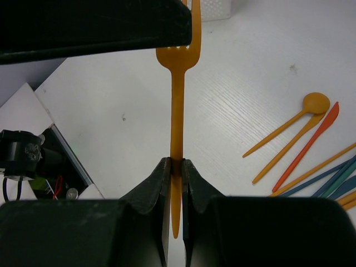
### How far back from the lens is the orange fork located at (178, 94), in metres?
Around 0.124m.

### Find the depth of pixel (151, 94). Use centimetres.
It's roughly 48.3cm from the lens.

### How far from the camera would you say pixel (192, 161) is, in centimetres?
41.1cm from the camera.

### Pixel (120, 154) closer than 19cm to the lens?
no

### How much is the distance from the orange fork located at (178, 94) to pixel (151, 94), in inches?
Around 14.5in, point to point.

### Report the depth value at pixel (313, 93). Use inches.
Approximately 14.9in.

